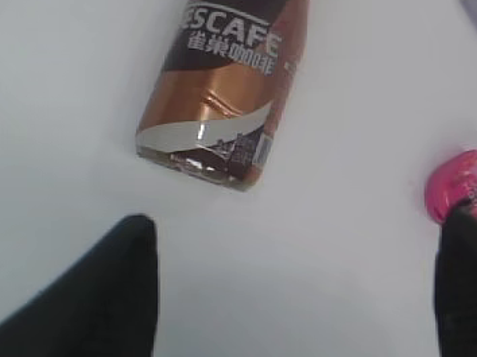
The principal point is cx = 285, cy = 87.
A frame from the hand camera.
<question>Tell me the x, y and z of the pink sharpener as seen from the camera, in mm, with x forward, y left, z up.</question>
<answer>343, -94, -47</answer>
<question>What translation, in mm, carries the fingertip point onto the bottle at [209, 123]? Express it along the camera axes: x forward, y left, z up.</question>
<answer>148, 34, 17</answer>
